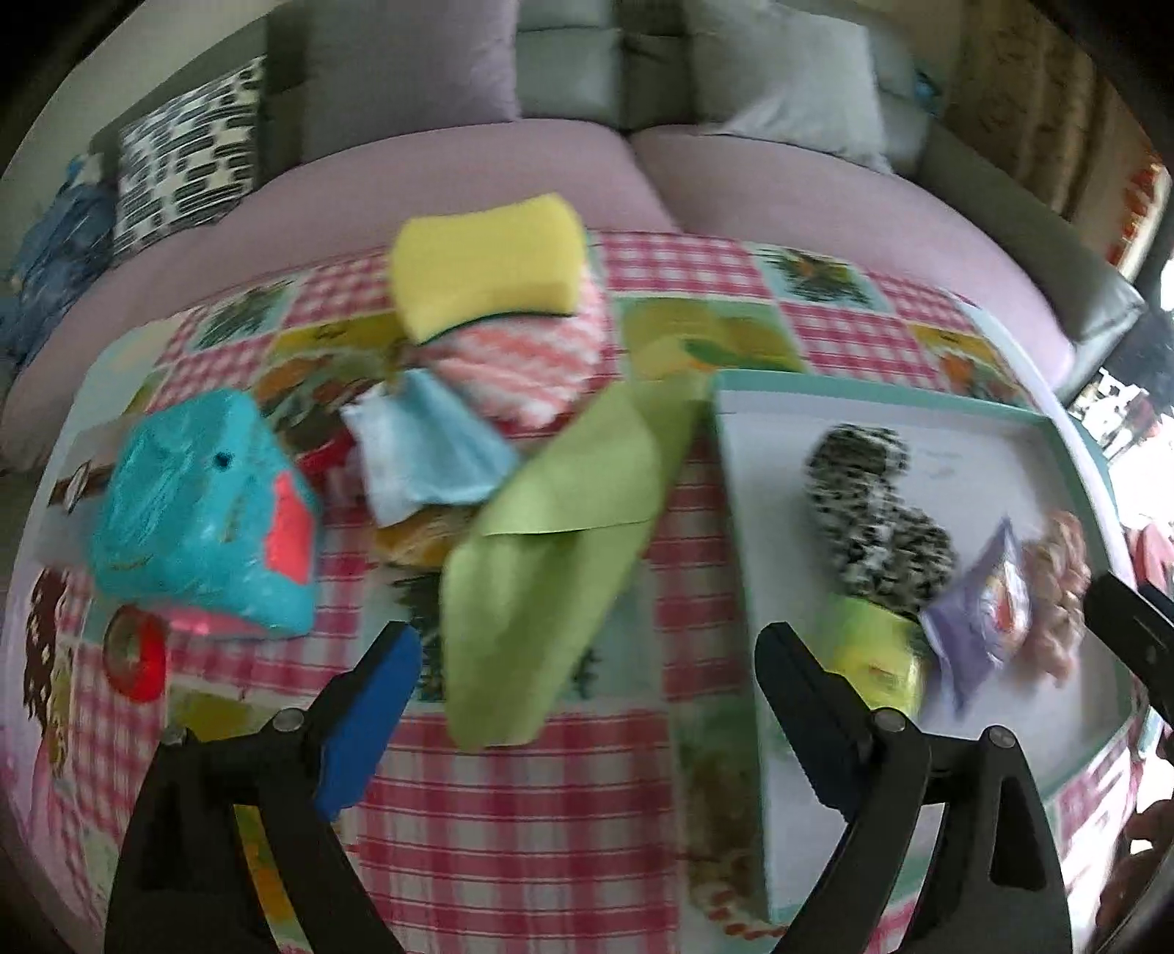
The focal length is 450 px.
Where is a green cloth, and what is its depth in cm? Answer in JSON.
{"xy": [544, 544], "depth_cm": 17.5}
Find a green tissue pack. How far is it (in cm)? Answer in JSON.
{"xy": [881, 646], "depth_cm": 13.7}
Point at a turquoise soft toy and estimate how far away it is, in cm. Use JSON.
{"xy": [206, 514], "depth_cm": 10.1}
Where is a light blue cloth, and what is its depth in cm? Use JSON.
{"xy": [434, 448], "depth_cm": 17.4}
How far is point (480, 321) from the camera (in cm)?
21.3
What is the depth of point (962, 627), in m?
0.132
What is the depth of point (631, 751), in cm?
14.9
